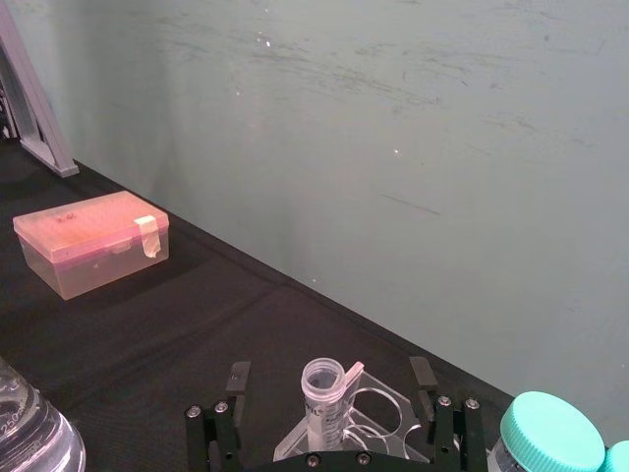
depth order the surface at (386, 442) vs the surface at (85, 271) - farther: the surface at (85, 271)
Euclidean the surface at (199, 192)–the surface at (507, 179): 75.3 cm
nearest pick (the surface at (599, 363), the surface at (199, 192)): the surface at (599, 363)
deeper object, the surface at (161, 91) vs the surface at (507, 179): the surface at (161, 91)
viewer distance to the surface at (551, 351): 64.3 cm
